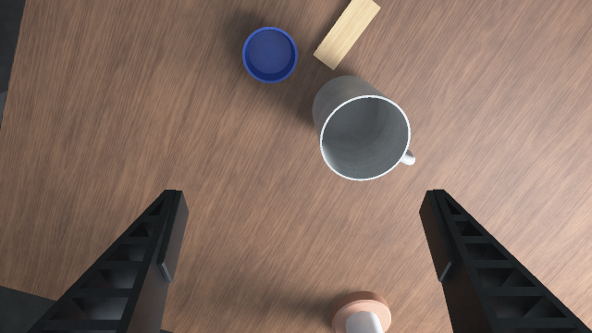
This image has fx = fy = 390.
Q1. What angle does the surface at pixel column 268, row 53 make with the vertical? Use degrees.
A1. 90°.

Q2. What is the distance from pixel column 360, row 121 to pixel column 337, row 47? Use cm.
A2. 9.0 centimetres.

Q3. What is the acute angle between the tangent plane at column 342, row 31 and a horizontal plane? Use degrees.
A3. 0°.

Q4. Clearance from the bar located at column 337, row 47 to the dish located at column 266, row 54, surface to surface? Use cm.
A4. 2.0 centimetres.

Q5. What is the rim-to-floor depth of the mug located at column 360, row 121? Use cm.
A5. 9.4 centimetres.

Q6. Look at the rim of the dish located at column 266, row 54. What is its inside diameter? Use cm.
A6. 5.2 centimetres.

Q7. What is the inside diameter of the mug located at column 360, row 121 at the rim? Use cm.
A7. 8.2 centimetres.

